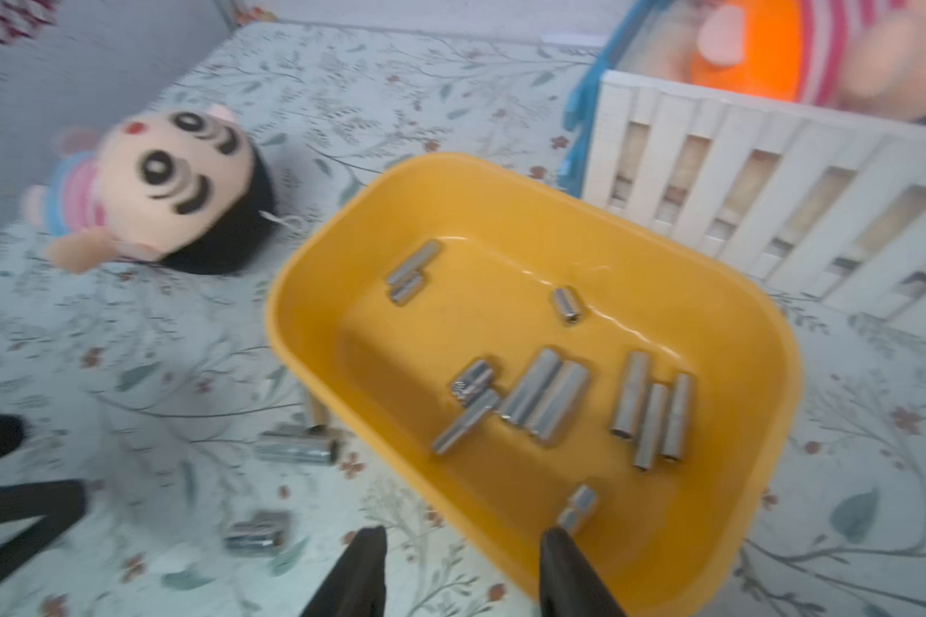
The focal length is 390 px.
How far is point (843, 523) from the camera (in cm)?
18.7
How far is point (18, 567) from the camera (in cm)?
14.8
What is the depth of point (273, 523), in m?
0.22
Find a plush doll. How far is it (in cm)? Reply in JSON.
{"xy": [167, 196], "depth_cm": 25.2}
